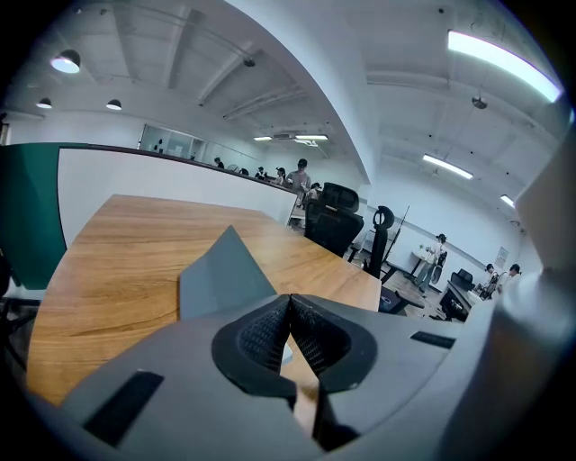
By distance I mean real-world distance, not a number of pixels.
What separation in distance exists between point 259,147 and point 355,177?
4.64 m

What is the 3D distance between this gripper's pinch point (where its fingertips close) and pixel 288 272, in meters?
0.32

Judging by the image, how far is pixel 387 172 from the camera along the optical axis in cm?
363.7

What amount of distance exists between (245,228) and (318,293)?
45.5 centimetres

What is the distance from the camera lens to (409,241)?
3329 millimetres

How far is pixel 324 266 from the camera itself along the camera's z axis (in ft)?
1.83

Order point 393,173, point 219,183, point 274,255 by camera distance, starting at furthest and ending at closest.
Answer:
point 393,173 > point 219,183 > point 274,255

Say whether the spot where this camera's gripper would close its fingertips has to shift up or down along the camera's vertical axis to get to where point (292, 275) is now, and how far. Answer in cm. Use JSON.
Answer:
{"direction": "down", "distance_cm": 8.8}

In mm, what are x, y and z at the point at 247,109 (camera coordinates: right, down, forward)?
(-1453, -4379, 3895)

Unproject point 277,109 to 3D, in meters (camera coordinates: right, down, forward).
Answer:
(-0.313, -3.971, 3.627)

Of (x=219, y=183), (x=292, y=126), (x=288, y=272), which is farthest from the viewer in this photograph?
(x=292, y=126)

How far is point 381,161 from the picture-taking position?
146.51 inches

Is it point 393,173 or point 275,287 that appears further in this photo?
point 393,173

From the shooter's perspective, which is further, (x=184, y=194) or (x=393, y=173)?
(x=393, y=173)

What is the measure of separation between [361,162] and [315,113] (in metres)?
2.20

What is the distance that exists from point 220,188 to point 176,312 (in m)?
0.83

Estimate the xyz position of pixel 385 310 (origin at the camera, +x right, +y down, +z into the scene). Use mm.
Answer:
(757, 619, 829)

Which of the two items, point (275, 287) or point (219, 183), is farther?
point (219, 183)

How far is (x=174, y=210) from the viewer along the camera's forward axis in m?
0.53

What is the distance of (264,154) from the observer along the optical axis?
623.0 centimetres

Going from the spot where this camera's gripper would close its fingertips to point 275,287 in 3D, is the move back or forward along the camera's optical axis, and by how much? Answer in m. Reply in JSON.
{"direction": "forward", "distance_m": 0.222}

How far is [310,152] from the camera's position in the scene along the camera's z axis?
16.561 feet

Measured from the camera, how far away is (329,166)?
183.58 inches

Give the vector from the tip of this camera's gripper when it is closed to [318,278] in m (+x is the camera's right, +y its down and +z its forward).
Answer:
(0.098, 0.113, 0.336)

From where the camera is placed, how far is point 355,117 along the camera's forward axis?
1735mm

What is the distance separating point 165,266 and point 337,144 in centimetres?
552.2

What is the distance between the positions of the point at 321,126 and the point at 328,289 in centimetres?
499.1
